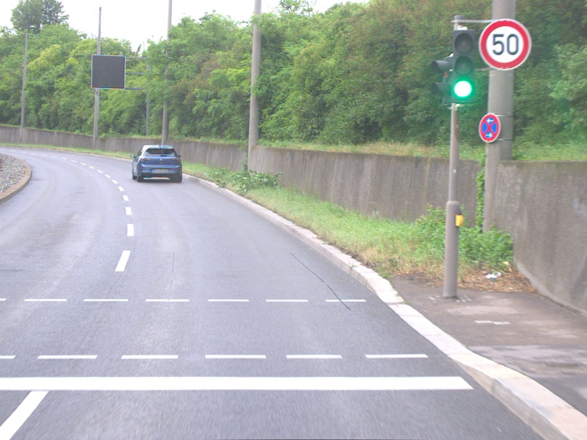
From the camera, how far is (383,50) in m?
27.4

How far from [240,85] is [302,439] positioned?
44.1 metres

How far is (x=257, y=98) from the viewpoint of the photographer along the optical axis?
1977 inches

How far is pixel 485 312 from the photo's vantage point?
1403 centimetres

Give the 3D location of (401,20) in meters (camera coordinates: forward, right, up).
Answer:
(26.15, 2.24, 4.13)

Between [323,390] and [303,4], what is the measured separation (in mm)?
42058

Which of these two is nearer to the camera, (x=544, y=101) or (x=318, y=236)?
(x=544, y=101)

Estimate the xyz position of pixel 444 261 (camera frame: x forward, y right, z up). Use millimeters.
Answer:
(16873, 2034, -549)

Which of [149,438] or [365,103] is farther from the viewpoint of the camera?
[365,103]

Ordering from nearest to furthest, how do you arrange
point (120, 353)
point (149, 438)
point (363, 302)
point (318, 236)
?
point (149, 438) → point (120, 353) → point (363, 302) → point (318, 236)

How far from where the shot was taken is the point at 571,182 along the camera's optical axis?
14885mm

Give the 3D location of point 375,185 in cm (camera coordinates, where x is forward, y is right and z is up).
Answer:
(2737, 180, 74)

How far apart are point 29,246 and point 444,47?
28.3 ft

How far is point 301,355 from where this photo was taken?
10.9 m

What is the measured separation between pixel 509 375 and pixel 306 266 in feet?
32.5

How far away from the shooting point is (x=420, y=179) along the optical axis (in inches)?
930

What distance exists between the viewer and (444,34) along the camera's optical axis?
23.3 meters

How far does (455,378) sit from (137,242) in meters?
13.4

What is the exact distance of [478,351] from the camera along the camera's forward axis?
1114 centimetres

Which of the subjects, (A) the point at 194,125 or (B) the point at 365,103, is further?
(A) the point at 194,125

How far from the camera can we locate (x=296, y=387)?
9260 millimetres

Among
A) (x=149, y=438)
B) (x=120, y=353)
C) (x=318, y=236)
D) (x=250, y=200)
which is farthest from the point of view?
(x=250, y=200)

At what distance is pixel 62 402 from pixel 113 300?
244 inches
